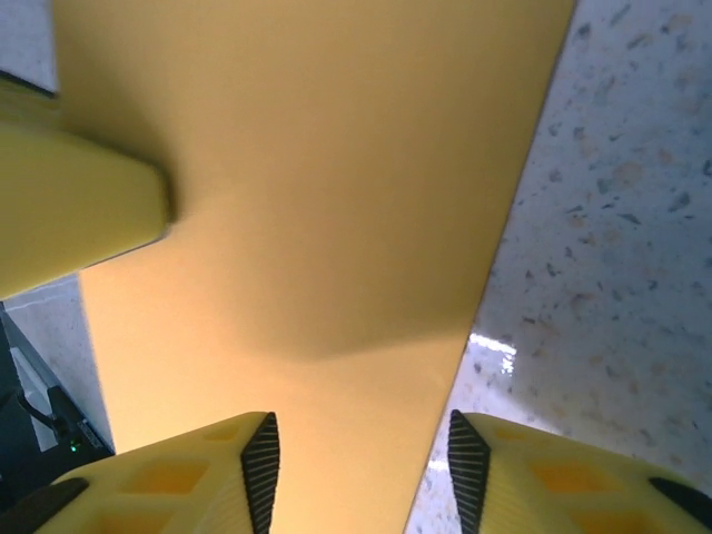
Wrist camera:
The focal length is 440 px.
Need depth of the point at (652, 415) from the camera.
8.1 cm.

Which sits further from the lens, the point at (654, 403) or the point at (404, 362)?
The point at (404, 362).

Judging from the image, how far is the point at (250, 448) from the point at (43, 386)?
55.6 cm.

